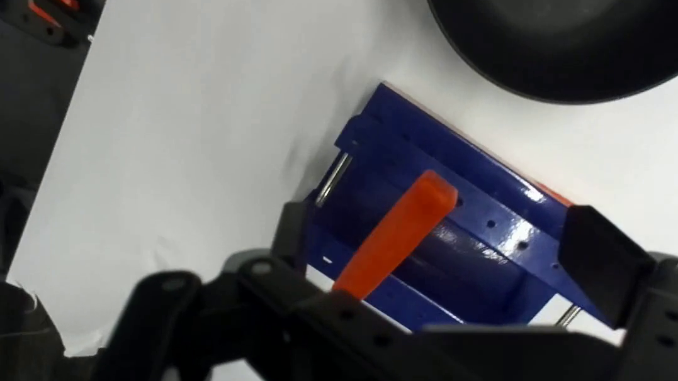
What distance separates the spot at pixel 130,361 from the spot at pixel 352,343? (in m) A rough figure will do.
The spot at pixel 130,361 and the spot at pixel 352,343 sit about 0.04 m from each other.

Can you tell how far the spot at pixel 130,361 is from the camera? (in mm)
The camera sees the spot at pixel 130,361 at a depth of 81 mm.

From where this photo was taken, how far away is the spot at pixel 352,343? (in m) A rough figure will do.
The z-distance from the camera to the spot at pixel 352,343 is 0.08 m.

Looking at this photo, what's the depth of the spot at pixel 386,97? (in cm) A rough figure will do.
Measured from the camera, the spot at pixel 386,97 is 34 cm away.

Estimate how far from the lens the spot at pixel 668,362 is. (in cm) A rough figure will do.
Measured from the camera, the spot at pixel 668,362 is 7 cm away.

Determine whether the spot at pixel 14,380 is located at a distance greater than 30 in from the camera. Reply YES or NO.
YES

